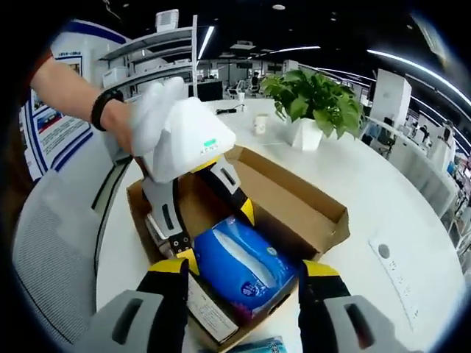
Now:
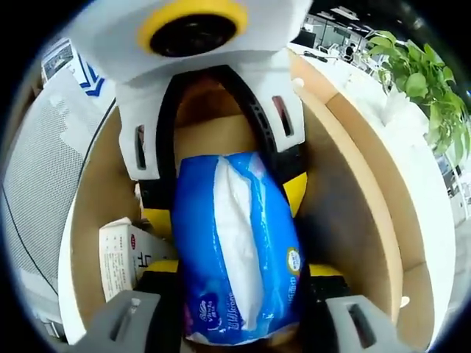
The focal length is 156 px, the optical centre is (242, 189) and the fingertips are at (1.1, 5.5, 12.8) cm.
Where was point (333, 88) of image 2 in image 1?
[239, 148]
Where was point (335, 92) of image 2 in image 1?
[241, 149]
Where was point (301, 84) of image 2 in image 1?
[223, 156]
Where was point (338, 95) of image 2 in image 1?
[244, 150]
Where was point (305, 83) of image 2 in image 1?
[224, 154]
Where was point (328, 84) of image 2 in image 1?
[235, 147]
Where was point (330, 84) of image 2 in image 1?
[236, 146]
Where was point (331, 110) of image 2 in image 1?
[243, 162]
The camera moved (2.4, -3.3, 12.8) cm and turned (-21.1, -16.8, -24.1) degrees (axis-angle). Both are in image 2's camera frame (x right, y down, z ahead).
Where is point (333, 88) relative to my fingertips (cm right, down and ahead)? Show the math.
Same point in image 1: (239, 148)
Lens distortion: too large to triangulate
Depth by eye ≈ 17.1 cm
Right of the camera ≈ 13.9 cm
Down from the camera ≈ -15.6 cm
From the fingertips = (right, down, depth) - fingertips = (13.9, -15.6, 17.1) - (1.1, 5.5, 12.8) = (12.8, -21.1, 4.3) cm
Between the fingers? no
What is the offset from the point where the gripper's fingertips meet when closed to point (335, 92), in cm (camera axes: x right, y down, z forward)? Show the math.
Same point in image 1: (241, 149)
Lens distortion: too large to triangulate
Depth by eye ≈ 17.6 cm
Right of the camera ≈ 14.6 cm
Down from the camera ≈ -15.3 cm
From the fingertips = (right, down, depth) - fingertips = (14.6, -15.3, 17.6) - (1.1, 5.5, 12.8) = (13.5, -20.8, 4.8) cm
Between the fingers? no
